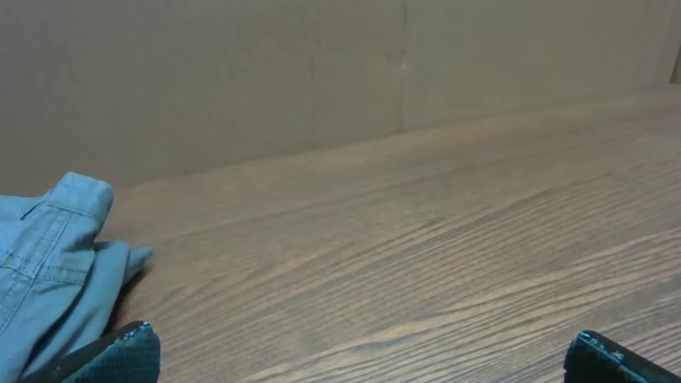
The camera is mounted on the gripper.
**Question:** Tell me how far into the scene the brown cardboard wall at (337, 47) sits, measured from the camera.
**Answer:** It's 23.5 in away.

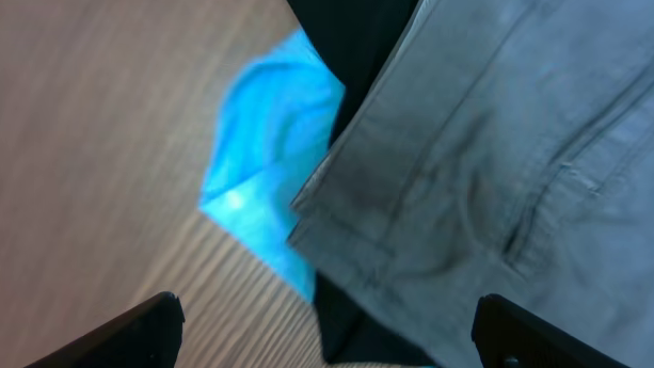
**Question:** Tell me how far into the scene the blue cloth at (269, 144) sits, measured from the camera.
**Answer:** It's 7.7 in away.

